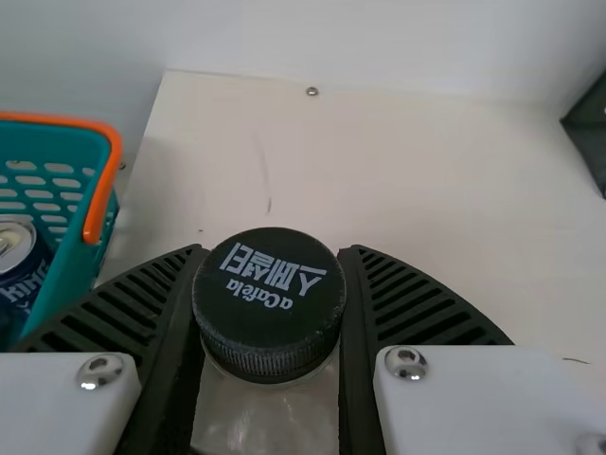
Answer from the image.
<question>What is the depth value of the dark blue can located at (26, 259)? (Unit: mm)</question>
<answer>265</answer>
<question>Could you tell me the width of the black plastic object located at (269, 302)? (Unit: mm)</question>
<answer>38</answer>
